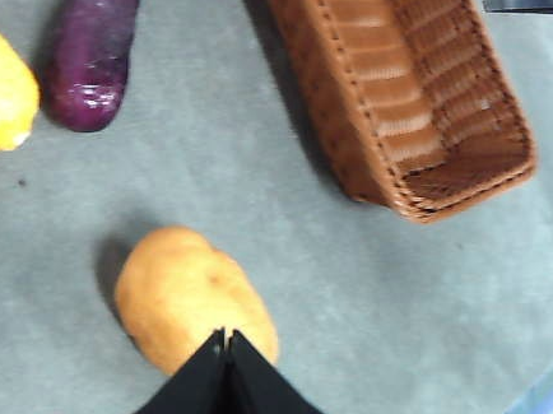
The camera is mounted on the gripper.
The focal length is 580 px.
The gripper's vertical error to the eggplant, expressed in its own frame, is 5 cm up.
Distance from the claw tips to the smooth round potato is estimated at 12 cm.
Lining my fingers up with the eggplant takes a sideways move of 7 cm to the left.
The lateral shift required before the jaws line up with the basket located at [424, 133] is 16 cm to the right.
